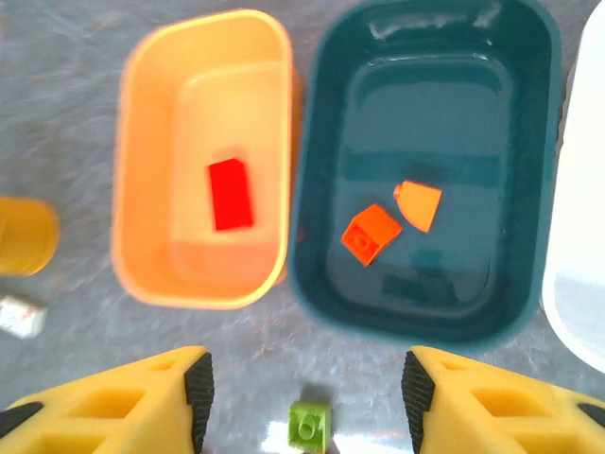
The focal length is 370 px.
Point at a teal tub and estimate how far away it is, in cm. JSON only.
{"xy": [433, 92], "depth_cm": 31.2}
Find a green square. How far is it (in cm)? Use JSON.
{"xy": [309, 434], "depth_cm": 29.9}
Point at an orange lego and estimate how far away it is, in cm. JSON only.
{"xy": [372, 229], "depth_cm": 29.1}
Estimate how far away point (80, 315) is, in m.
0.412
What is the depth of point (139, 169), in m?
0.349
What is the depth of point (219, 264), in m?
0.359
